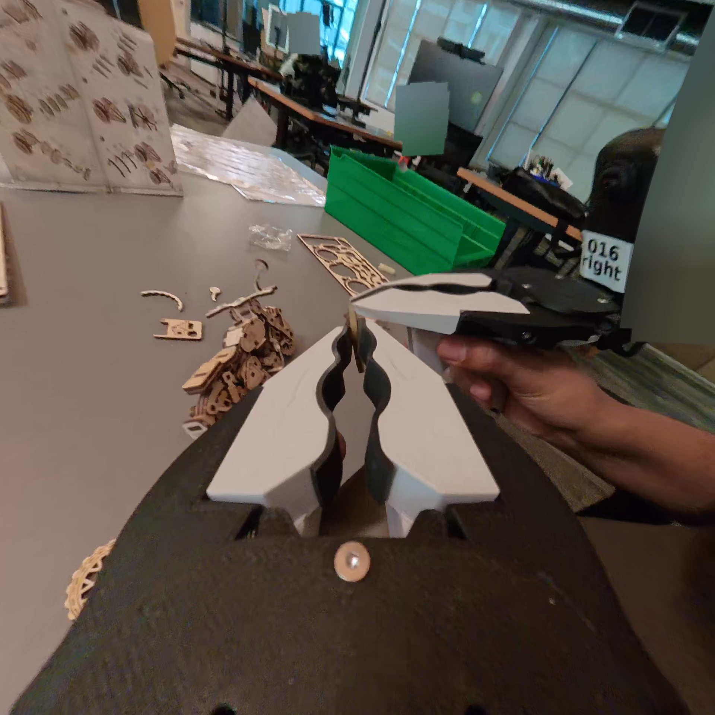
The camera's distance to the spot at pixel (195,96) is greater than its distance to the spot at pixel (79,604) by 419 centimetres.
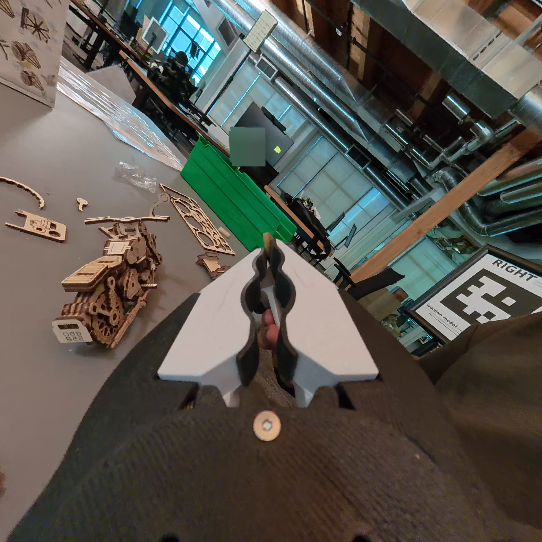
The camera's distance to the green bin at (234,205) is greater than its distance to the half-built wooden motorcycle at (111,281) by 37 centimetres.
